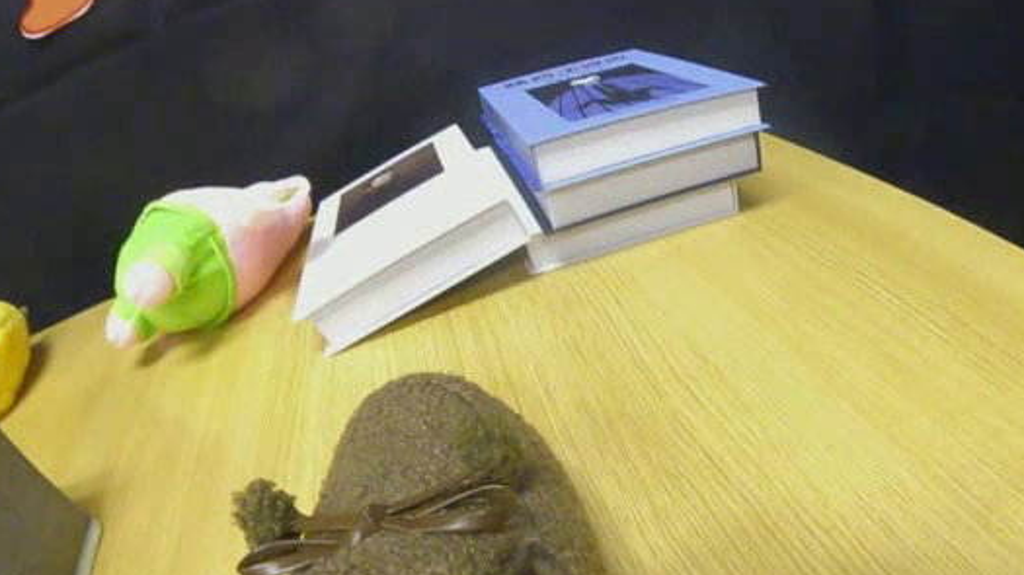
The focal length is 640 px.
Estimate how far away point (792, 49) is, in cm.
76.4
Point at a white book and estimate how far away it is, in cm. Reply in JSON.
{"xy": [705, 203], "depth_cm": 42.3}
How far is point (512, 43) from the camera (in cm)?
70.7
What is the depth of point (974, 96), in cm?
68.3
